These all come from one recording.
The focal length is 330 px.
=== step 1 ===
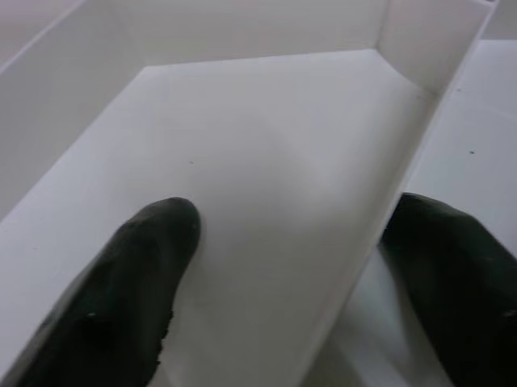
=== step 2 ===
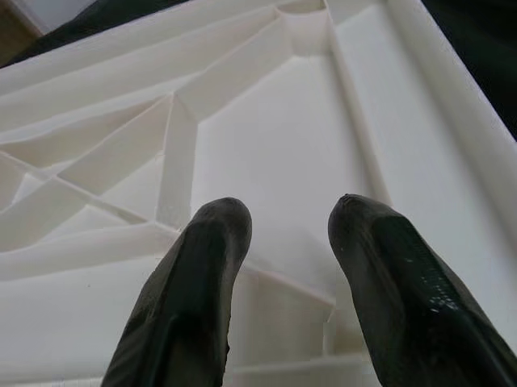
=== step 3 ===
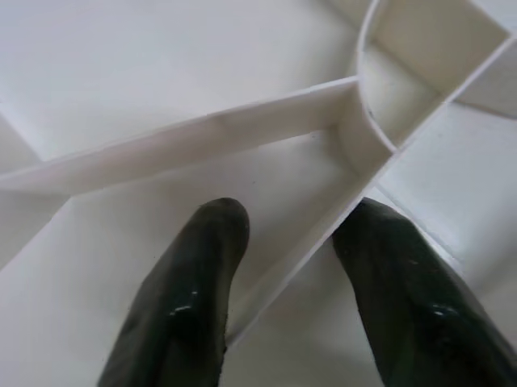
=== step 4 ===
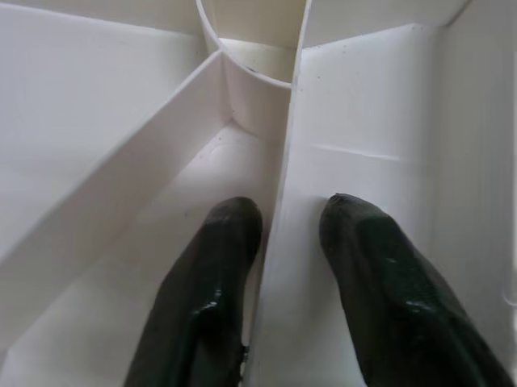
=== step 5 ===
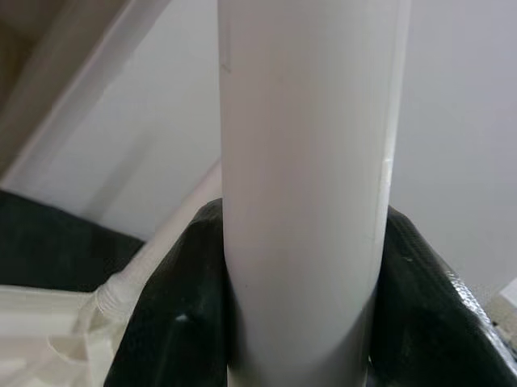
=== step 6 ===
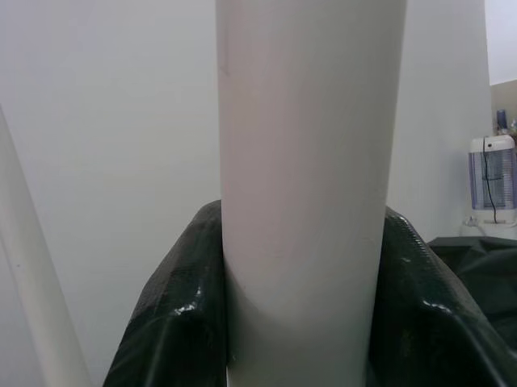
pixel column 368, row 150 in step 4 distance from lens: 11.9 centimetres
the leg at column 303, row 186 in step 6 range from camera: 5.7 centimetres
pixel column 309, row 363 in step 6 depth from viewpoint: 6.4 centimetres
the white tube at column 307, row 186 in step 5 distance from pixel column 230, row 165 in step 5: 1.5 centimetres
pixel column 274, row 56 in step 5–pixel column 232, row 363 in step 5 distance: 6.0 centimetres
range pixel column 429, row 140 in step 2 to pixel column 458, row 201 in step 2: 3.2 centimetres
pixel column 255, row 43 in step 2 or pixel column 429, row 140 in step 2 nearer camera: Pixel column 429, row 140 in step 2
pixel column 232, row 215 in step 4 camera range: 8.2 centimetres
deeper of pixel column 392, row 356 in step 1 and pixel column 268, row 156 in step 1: Pixel column 268, row 156 in step 1
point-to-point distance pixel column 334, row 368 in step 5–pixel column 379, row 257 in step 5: 2.3 centimetres
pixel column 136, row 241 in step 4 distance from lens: 11.0 centimetres
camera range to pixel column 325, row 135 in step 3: 11.7 centimetres
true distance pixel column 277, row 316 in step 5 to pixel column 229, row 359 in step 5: 1.7 centimetres
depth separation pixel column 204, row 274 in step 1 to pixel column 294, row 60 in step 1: 5.9 centimetres
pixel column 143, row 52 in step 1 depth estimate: 17.8 centimetres
